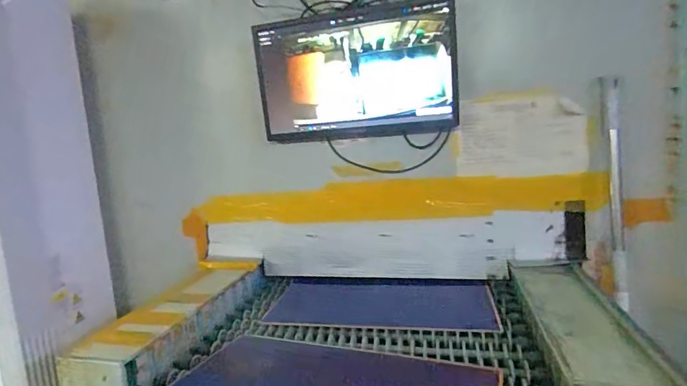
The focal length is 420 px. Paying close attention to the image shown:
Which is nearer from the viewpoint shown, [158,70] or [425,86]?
[425,86]

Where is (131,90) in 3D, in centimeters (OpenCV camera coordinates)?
(-77.0, -37.2, 146.5)

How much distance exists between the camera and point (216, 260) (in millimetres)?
1258

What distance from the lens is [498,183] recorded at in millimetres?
1098

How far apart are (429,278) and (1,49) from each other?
53.68 inches

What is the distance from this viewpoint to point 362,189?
3.835ft

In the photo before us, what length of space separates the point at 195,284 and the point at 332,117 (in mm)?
577

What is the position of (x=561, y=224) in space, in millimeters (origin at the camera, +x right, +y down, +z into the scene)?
(535, 76, 1064)

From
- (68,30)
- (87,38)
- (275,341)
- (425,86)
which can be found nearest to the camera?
(275,341)

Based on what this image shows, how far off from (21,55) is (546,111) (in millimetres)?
1439

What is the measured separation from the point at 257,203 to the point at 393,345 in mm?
569

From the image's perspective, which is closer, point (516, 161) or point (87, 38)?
point (516, 161)

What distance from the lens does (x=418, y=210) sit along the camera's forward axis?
1.134 metres

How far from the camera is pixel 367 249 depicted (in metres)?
1.179

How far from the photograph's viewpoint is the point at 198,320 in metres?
0.927

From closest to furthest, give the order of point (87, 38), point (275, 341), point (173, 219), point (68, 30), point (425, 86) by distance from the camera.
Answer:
1. point (275, 341)
2. point (425, 86)
3. point (68, 30)
4. point (87, 38)
5. point (173, 219)

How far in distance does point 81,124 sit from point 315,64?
743mm

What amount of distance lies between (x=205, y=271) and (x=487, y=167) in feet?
2.734

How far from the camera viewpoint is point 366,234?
117.7cm

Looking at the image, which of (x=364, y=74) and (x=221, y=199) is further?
(x=221, y=199)

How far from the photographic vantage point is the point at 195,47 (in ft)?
4.347

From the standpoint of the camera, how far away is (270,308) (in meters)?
1.132

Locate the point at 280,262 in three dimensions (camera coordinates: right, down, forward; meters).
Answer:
(-0.188, 0.208, 1.239)
